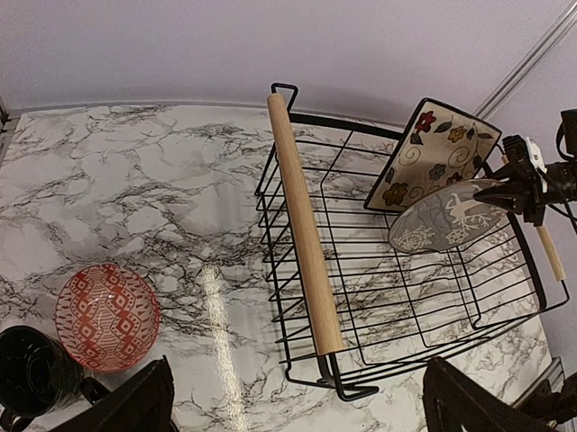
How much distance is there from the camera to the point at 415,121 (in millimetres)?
385

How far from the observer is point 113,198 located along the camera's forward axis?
15.05 inches

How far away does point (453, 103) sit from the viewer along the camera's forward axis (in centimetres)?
71.8

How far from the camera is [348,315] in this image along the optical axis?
42.0cm

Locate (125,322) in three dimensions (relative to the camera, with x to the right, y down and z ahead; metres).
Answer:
(-0.197, 0.118, 0.306)

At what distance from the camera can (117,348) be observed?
284 mm

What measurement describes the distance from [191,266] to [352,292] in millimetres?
234

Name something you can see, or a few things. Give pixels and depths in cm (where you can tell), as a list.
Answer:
- mug [31, 383]
- bowl [107, 317]: 30.1 cm

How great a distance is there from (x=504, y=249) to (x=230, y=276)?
0.672 m

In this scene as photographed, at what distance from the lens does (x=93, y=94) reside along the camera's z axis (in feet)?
1.454

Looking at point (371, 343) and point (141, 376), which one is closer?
point (141, 376)

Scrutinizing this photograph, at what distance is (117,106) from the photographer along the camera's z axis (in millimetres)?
461

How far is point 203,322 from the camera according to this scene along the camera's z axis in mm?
349

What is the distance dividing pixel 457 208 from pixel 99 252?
1.682 feet

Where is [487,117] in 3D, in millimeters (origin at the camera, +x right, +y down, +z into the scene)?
(581, -315, 753)

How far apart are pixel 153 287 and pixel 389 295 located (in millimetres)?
347

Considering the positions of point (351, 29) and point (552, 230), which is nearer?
point (351, 29)

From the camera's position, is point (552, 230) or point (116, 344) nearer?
point (116, 344)
